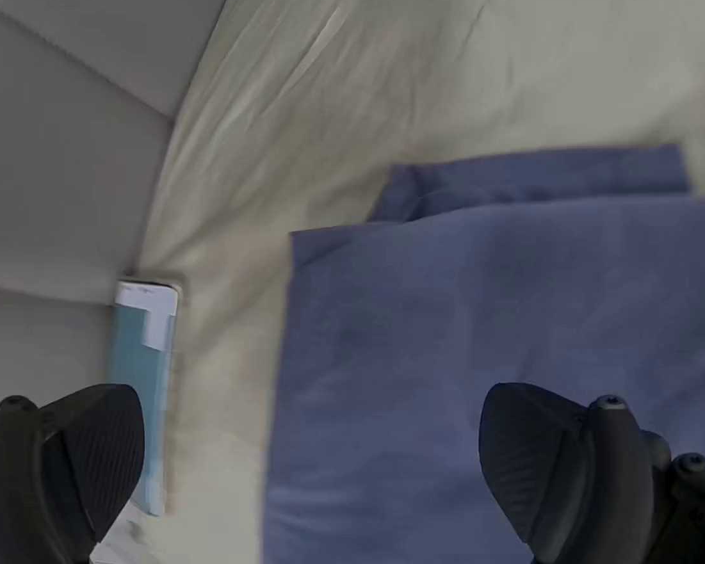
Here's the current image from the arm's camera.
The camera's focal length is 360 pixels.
Tell me the distance between the camera and point 129,287. I need it in mm. -> 235mm
Would point 66,379 be more than 100mm from the camera in this shot? -> yes
Which is nearer to us in this shot, point 23,219 or point 178,24? -> point 23,219
So how far away from us is point 533,93 in this picture? I need it in mm. -> 160mm
